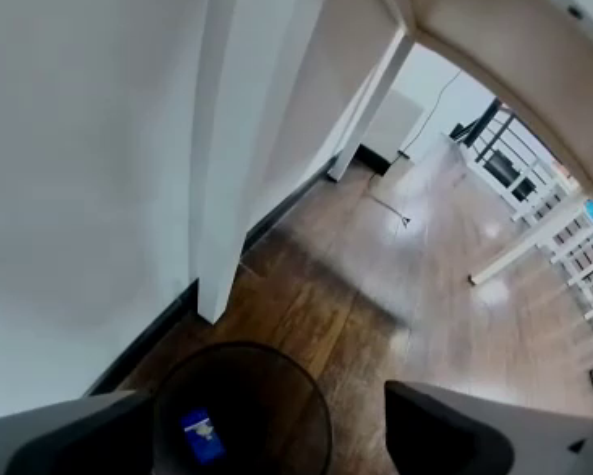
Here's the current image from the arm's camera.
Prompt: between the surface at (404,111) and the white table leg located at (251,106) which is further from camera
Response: surface at (404,111)

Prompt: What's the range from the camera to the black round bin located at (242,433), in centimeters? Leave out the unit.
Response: 41.0

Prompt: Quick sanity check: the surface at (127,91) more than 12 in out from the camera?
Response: No

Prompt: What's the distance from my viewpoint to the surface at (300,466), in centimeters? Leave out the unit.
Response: 39.6

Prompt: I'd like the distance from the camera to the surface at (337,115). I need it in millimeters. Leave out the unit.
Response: 781

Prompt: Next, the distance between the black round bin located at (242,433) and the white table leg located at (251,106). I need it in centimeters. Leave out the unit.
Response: 57.4

